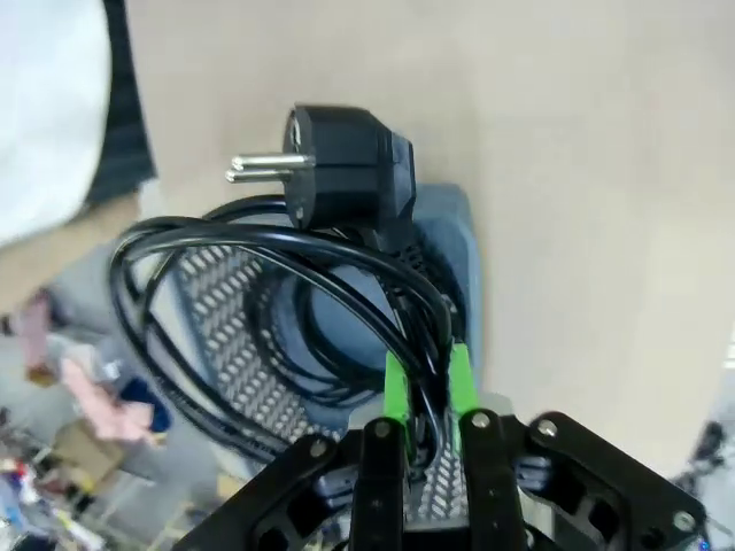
Say how far the spot at pixel column 611, row 297 is from the spot at pixel column 277, row 370.
A: 33.4 centimetres
B: 4.8 centimetres
C: 9.1 centimetres
D: 17.5 centimetres
Answer:
A: 33.4 centimetres
So how far is the spot at pixel column 675, row 56 from the spot at pixel column 371, row 150?
A: 29.0 centimetres
B: 14.2 centimetres
Answer:
A: 29.0 centimetres
Distance of the spot at pixel column 705, row 194 from the lens?
A: 49.6 centimetres
B: 26.9 centimetres
Answer:
B: 26.9 centimetres
For this image, determine the depth of the spot at pixel column 675, row 56.
A: 44.5 centimetres
B: 23.0 centimetres
Answer:
B: 23.0 centimetres
How far away does the spot at pixel column 371, row 150 sit from the point where this was shot?
A: 28.7 centimetres
B: 56.7 centimetres
C: 7.3 centimetres
D: 14.5 centimetres
Answer:
D: 14.5 centimetres
